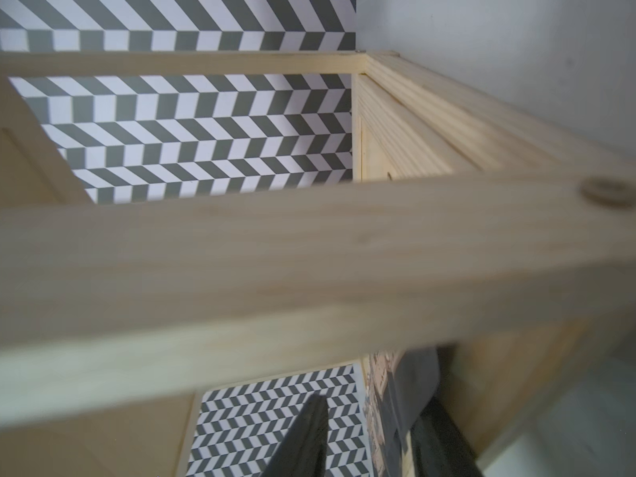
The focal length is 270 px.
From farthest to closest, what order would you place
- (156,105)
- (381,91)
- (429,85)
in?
1. (156,105)
2. (381,91)
3. (429,85)

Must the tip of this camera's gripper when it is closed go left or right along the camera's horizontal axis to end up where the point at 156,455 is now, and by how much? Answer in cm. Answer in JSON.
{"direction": "left", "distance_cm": 14.4}

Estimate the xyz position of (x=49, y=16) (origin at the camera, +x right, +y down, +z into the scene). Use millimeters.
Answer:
(-230, -180, 274)

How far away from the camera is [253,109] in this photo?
33.1 centimetres

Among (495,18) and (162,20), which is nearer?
(495,18)

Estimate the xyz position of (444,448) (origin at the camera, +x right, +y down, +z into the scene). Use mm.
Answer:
(31, 48, 59)

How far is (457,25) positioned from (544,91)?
0.050 m

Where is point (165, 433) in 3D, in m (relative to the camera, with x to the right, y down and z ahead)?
(-0.133, 0.162, 0.250)

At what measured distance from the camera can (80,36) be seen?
0.930 ft

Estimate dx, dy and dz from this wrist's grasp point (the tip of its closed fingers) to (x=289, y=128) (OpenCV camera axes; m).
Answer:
(-0.045, -0.183, 0.256)

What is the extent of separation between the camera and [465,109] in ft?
0.208

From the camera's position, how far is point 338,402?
2.216 feet

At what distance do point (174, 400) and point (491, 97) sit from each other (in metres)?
0.330

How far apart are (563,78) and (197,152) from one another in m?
0.379

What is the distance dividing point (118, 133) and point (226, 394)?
61.2 centimetres

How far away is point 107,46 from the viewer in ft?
0.947

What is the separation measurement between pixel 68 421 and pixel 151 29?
0.990 feet

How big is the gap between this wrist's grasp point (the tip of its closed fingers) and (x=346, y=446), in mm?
686

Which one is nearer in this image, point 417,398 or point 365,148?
point 417,398

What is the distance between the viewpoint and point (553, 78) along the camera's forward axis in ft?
0.179

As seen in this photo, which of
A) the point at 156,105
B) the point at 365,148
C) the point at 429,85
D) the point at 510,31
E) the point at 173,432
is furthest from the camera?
the point at 156,105

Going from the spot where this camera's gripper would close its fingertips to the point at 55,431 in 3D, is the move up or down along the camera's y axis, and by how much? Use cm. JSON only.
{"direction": "down", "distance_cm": 4.7}

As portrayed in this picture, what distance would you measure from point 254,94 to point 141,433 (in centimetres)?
31.9

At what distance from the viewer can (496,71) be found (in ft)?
0.237

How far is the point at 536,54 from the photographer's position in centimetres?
5.8

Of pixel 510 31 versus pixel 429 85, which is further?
pixel 429 85

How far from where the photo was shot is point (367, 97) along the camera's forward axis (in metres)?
0.133
